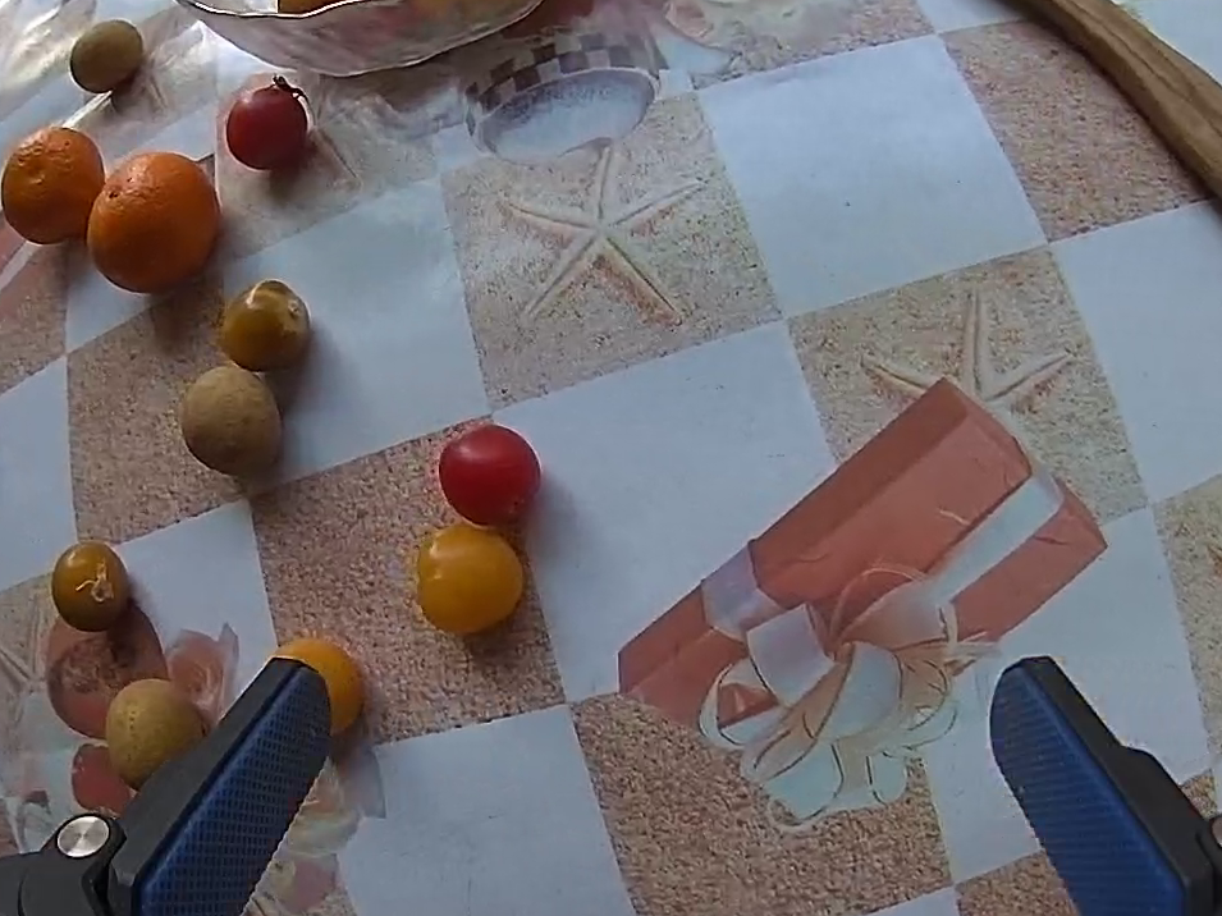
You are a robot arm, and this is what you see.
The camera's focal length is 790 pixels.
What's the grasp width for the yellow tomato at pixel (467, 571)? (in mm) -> 21mm, roughly.
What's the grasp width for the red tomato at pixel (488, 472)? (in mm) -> 20mm, roughly.
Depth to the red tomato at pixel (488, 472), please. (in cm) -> Somewhere near 14.9cm.
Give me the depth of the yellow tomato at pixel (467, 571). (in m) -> I'd say 0.145m.
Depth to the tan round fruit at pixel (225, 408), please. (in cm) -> It's about 15.3cm away.
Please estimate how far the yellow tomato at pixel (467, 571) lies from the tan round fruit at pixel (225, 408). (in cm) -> It comes to 6.6cm.
